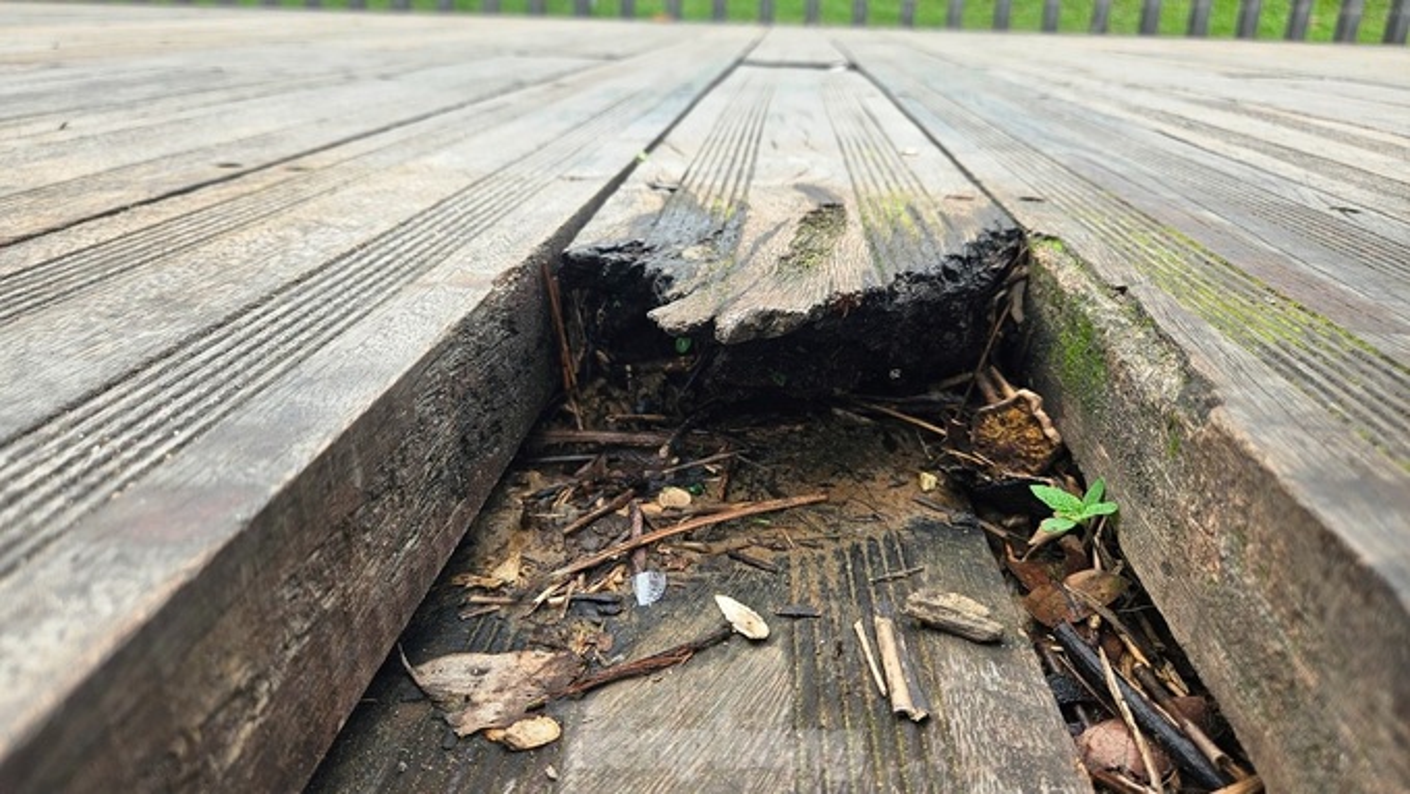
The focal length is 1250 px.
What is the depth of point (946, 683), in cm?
24.1
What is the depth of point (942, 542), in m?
0.291
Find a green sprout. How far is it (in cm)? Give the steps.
Position in the image: (1073, 506)
Edges: (1044, 519), (1114, 502)
Span in pixels = √((1114 - 1044)² + (519 - 502)²) = 72 px
Physical span ≈ 1.6 cm
Distance from the camera = focal length × physical span / span in pixels = 1250 × 1.6 / 72 = 27.8 cm
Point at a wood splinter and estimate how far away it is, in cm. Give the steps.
Position in the image: (898, 672)
Edges: (878, 616), (915, 720)
Span in pixels = √((915 - 878)² + (720 - 616)²) = 110 px
Physical span ≈ 2.1 cm
Distance from the camera = focal length × physical span / span in pixels = 1250 × 2.1 / 110 = 23.9 cm
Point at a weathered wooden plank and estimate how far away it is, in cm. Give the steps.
Position in the image: (801, 239)
Edges: (594, 218), (1000, 264)
Span in pixels = √((1000 - 594)² + (264 - 218)²) = 409 px
Physical span ≈ 11.5 cm
Distance from the camera = focal length × physical span / span in pixels = 1250 × 11.5 / 409 = 35.1 cm
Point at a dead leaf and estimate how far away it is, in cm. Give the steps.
Position in the image: (492, 685)
Edges: (426, 693), (577, 672)
Span in pixels = √((577 - 426)² + (693 - 672)²) = 152 px
Physical span ≈ 3.0 cm
Distance from the camera = focal length × physical span / span in pixels = 1250 × 3.0 / 152 = 24.7 cm
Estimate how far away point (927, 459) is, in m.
0.327
